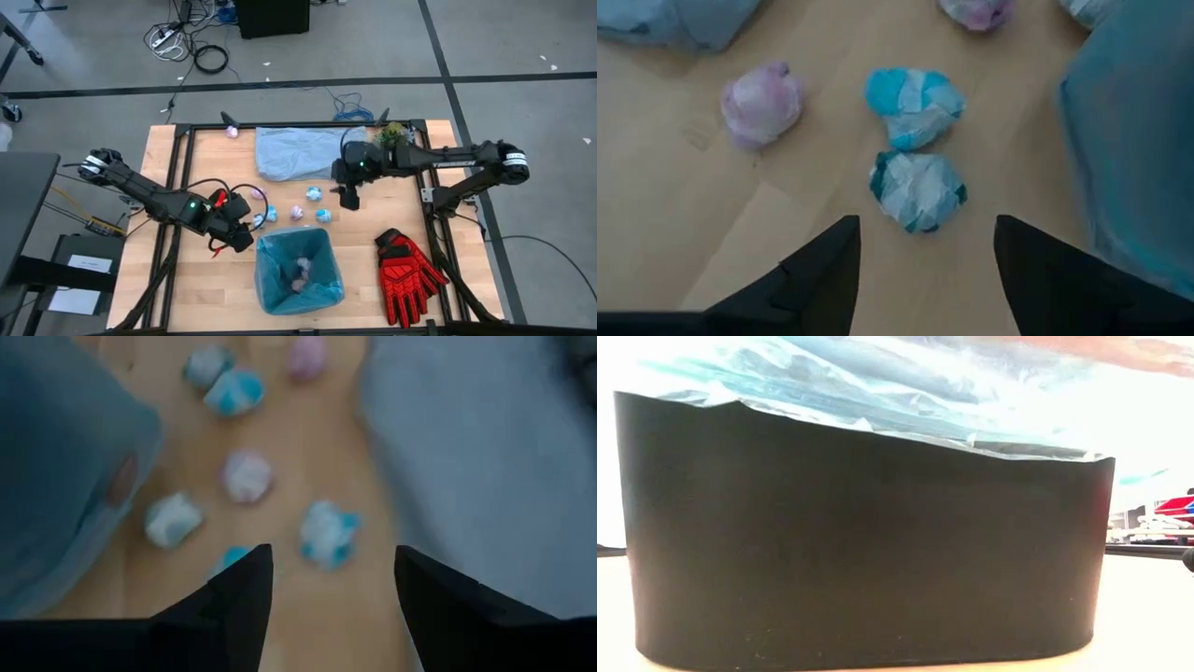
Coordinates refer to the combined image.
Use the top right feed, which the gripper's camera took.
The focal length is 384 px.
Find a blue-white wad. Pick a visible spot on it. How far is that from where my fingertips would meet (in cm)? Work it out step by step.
Where the fingertips would meet: at (932, 235), depth ≈ 11.0 cm
Blue-white wad: at (917, 189), depth ≈ 21.1 cm
Forward = object depth - fingertip depth = 21.1 - 11.0 = 10.1 cm
Right of the fingertips ≈ 0.2 cm
Down from the fingertips ≈ -0.7 cm
Straight-line distance = √(forward² + right² + down²) = √(10.1² + 0.2² + (-0.7)²) = 10.1 cm
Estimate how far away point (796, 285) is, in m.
0.07
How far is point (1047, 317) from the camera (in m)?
0.08
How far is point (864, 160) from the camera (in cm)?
24.5
